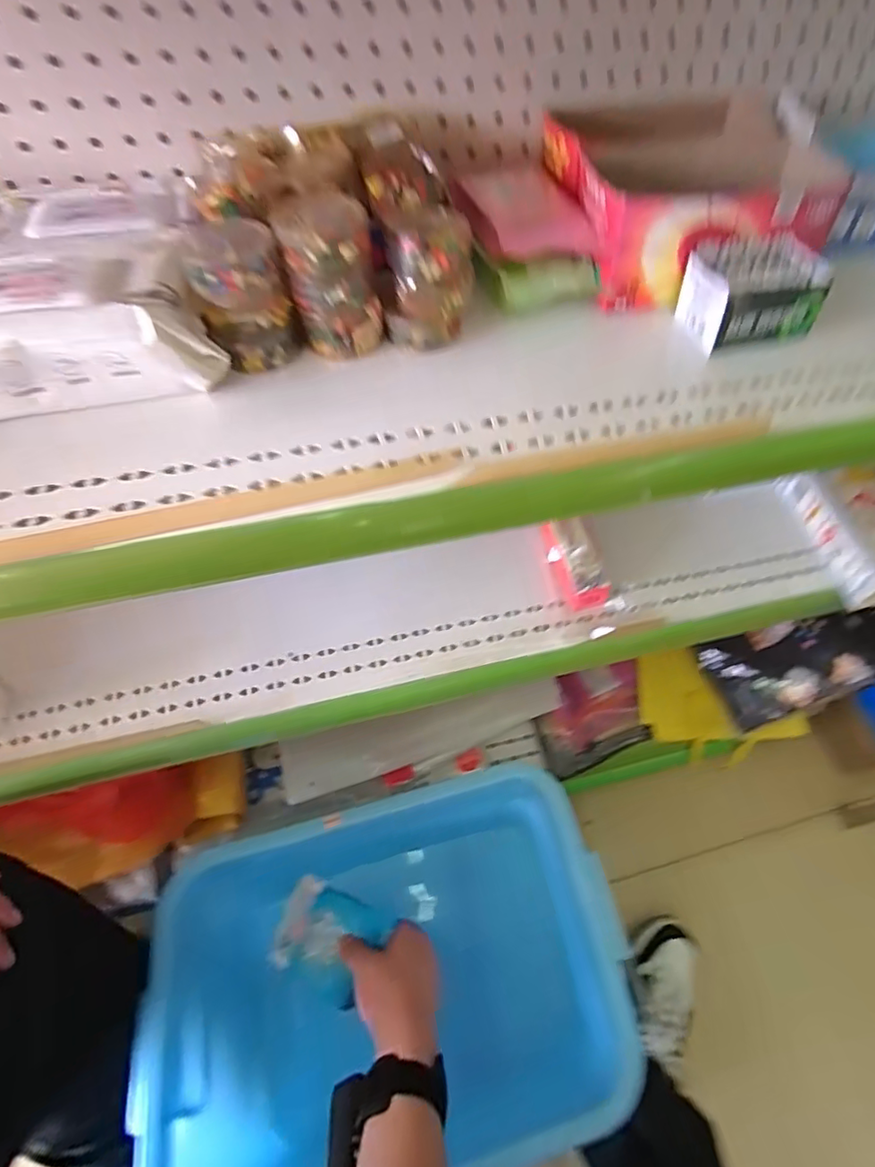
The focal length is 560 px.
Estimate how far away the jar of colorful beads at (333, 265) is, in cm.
39.1
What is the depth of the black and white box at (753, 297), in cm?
42.8
